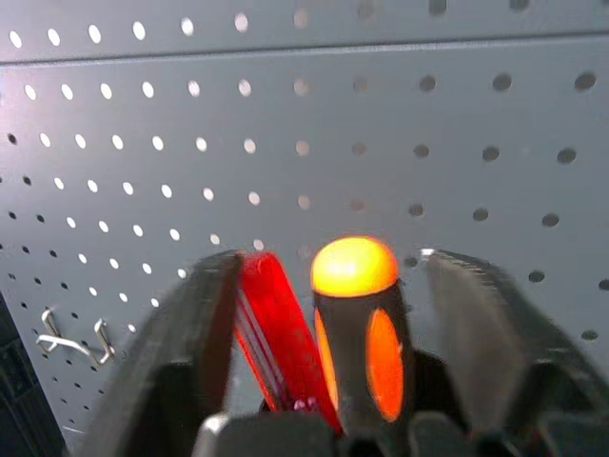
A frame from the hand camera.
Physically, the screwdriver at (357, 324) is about 5.2 centimeters in length.
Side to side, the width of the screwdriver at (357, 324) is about 2.6 centimeters.
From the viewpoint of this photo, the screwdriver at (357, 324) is 9.9 centimeters away.
